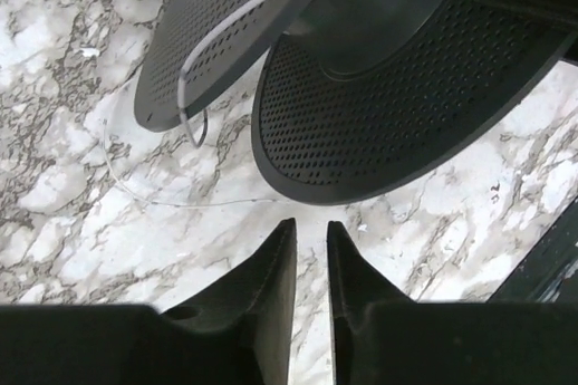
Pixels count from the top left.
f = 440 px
Lining my fingers up with the dark grey perforated plastic spool located at <334, 142> takes a sideways move of 8mm to the right.
In the pointing direction, the distance still to close between the jaws and the dark grey perforated plastic spool located at <334, 142> is 40mm.
